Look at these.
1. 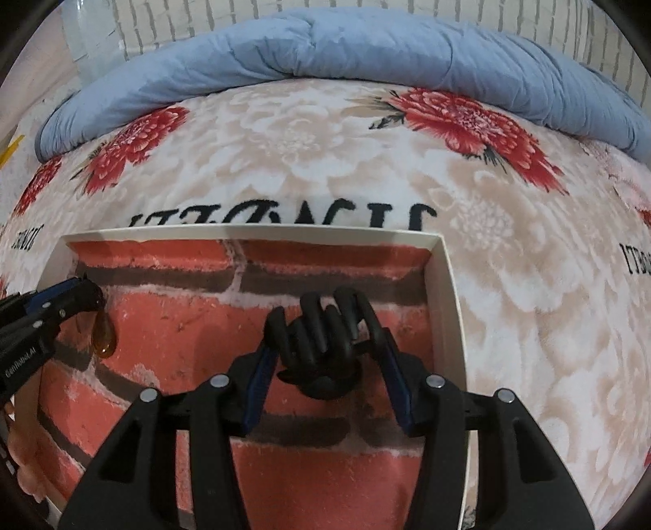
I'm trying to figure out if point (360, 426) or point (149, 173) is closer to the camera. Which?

point (360, 426)

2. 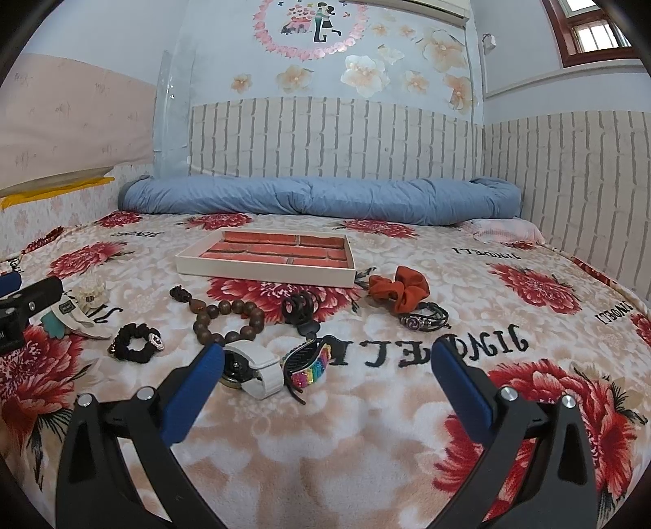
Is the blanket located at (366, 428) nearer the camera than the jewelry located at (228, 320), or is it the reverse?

blanket

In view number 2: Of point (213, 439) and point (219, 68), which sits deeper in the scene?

point (219, 68)

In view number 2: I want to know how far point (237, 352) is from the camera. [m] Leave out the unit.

0.194

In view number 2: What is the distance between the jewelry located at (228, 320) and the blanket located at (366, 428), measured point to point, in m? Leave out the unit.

0.221

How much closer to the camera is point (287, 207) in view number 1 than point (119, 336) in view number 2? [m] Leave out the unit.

0.032

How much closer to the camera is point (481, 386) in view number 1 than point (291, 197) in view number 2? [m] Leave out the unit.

0.852

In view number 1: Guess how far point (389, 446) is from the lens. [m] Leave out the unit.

0.097

